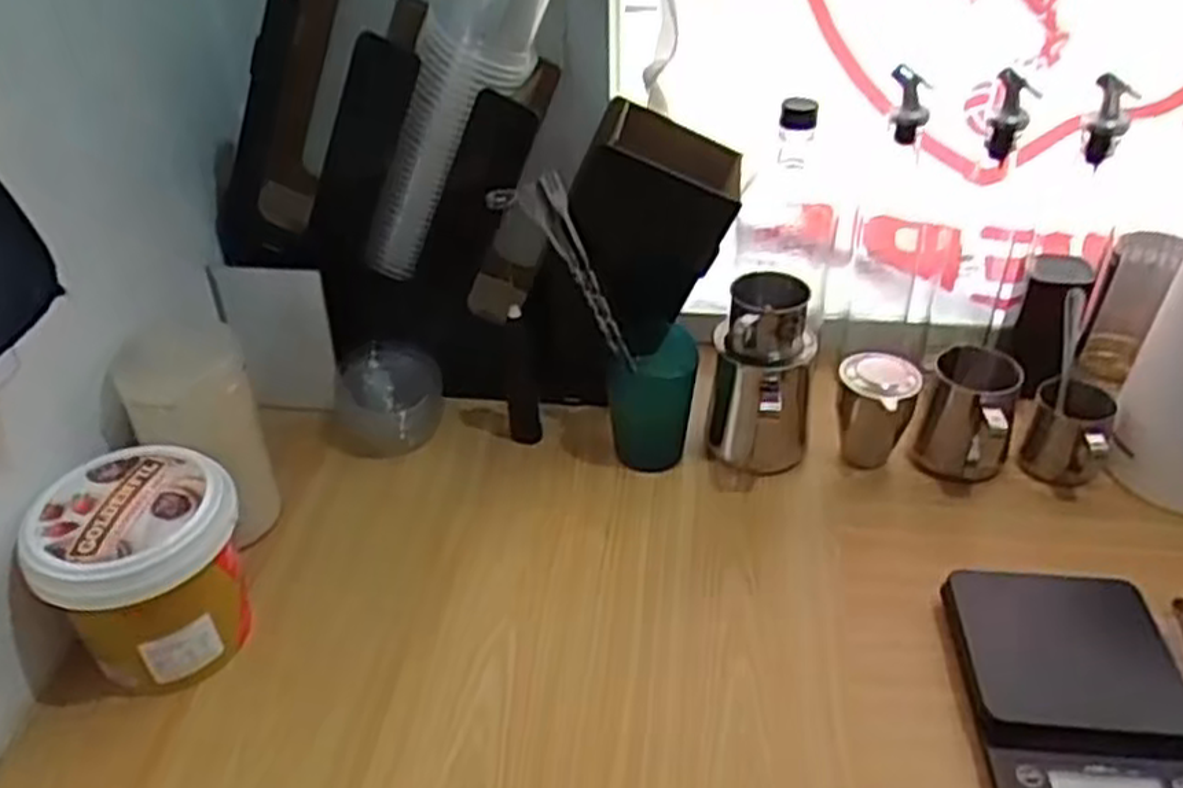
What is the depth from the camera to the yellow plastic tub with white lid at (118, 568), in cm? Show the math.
Opposite edges: (135, 446), (135, 693)
Actual span parallel to the image plane ~ 17.1 cm
Apparent span = 693 - 446 = 247 px
Focal length ~ 950 px
Depth = focal length * actual span / apparent span = 950 * 17.1 / 247 = 65.8 cm
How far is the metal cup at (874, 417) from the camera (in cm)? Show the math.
Opposite edges: (877, 351), (877, 468)
Actual span parallel to the image plane ~ 9.8 cm
Apparent span = 468 - 351 = 117 px
Depth = focal length * actual span / apparent span = 950 * 9.8 / 117 = 79.6 cm
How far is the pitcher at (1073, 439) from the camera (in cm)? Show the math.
Opposite edges: (1085, 381), (1052, 486)
Actual span parallel to the image plane ~ 9.0 cm
Apparent span = sqrt((1085 - 1052)**2 + (486 - 381)**2) = 110 px
Depth = focal length * actual span / apparent span = 950 * 9.0 / 110 = 77.7 cm
